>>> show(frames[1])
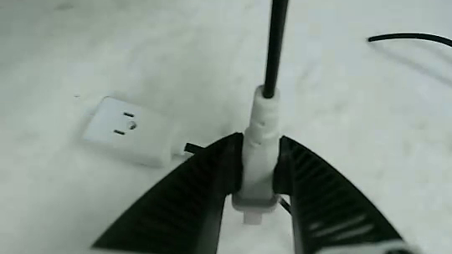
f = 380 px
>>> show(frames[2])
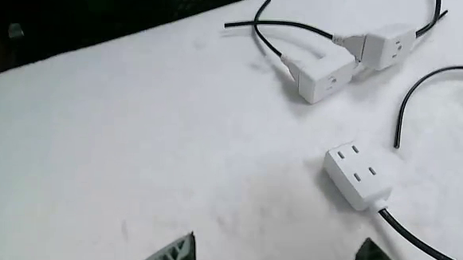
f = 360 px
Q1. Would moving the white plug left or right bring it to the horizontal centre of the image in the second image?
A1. left

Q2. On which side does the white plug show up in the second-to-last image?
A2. left

